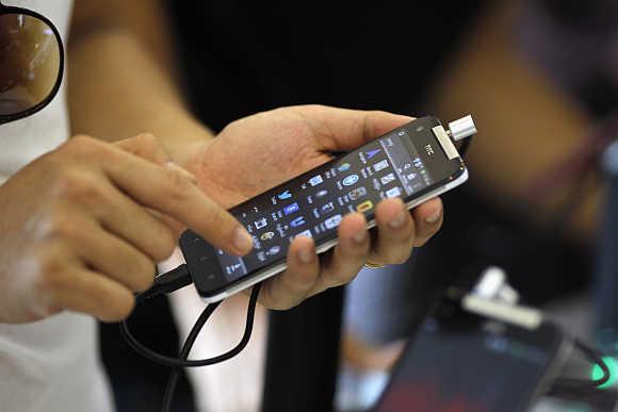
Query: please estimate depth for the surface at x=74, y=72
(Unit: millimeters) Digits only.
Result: 753
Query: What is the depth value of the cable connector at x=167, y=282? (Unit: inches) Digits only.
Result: 23.4
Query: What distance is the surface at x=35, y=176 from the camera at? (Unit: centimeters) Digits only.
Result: 51.3
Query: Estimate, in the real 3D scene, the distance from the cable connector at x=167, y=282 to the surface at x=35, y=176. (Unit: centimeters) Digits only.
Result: 10.4
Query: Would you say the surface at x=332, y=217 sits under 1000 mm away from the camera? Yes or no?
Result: Yes
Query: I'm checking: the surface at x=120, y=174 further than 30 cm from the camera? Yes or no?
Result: Yes
